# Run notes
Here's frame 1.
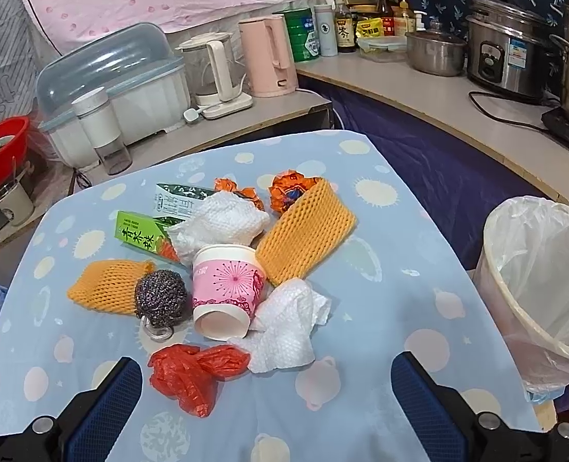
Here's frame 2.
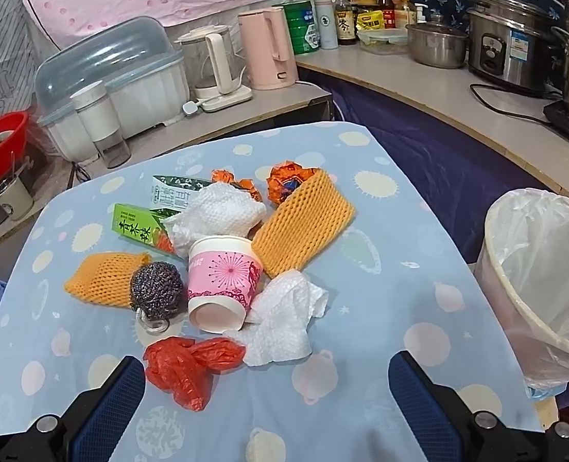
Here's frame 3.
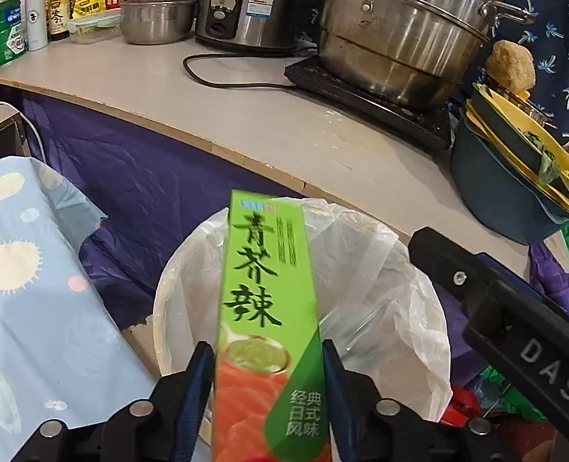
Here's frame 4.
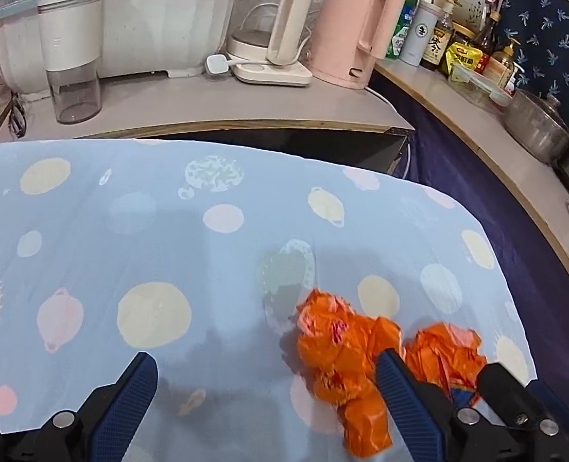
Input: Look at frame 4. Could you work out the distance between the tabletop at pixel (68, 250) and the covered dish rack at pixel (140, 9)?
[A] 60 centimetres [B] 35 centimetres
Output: [B]
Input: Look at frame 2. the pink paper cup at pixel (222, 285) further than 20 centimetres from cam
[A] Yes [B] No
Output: [A]
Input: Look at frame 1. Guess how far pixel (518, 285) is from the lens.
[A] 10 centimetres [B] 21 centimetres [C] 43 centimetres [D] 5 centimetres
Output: [C]
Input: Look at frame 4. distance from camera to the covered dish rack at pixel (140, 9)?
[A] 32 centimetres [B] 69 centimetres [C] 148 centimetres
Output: [A]
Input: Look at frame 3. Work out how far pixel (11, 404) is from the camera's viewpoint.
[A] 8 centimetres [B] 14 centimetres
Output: [B]
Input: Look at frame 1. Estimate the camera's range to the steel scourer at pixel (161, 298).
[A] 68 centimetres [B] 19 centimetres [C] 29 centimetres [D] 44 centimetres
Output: [C]
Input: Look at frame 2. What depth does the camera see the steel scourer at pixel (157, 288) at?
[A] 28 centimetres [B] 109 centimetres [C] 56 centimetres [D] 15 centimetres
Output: [A]
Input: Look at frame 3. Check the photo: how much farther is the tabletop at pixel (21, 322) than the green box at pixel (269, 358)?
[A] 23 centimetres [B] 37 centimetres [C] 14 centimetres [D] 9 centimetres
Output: [D]
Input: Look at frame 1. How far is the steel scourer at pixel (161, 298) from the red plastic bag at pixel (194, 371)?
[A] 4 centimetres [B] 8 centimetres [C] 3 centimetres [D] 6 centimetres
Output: [B]
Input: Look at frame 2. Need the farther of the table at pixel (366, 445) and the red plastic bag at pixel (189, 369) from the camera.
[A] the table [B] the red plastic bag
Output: [B]
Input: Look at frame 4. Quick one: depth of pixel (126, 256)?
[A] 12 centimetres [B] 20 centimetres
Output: [B]
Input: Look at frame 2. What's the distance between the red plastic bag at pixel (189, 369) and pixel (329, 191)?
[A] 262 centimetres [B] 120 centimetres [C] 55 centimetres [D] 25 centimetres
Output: [D]
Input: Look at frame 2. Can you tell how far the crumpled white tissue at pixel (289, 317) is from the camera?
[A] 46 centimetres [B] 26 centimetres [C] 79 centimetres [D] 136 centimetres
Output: [B]
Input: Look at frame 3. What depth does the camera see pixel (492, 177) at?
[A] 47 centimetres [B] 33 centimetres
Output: [B]
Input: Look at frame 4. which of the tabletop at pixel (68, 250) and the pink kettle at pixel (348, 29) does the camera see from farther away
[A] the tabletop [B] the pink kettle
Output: [B]
